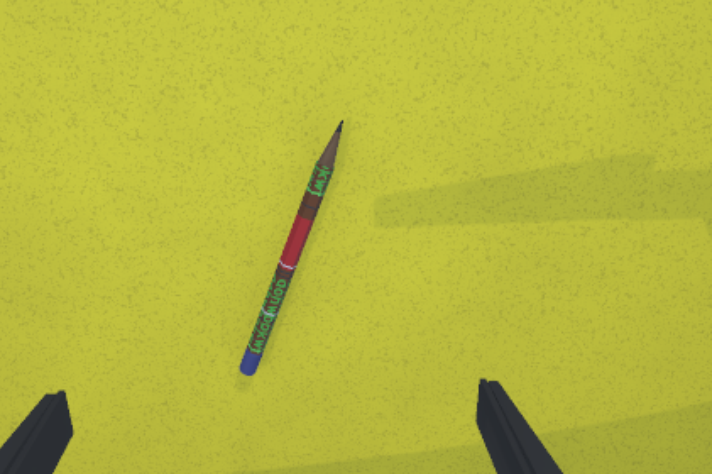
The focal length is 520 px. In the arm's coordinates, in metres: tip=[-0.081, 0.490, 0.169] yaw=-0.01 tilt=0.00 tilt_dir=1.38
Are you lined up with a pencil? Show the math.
Pencil: pixel (291, 254)
Where the gripper would land: (285, 230)
Offset right in the picture: about 0.003 m
Offset up in the picture: about -0.008 m
Picture right, in the arm's axes = (cos(yaw), sin(yaw)) = (cos(-0.01), sin(-0.01)) = (1.000, -0.010)
Picture up, in the arm's axes = (-sin(yaw), cos(yaw)) = (0.010, 1.000)
Move = offset right * picture right + offset up * picture up = 0.003 * (1.000, -0.010) + (-0.008) * (0.010, 1.000) = (0.003, -0.008) m
New position = tip + move = (-0.081, 0.490) + (0.003, -0.008) = (-0.078, 0.482) m
Length of the move = sqrt(0.003^2 + (-0.008)^2) = 0.009 m
Lined up (within 0.02 m)? 0.009 < 0.02, so yes
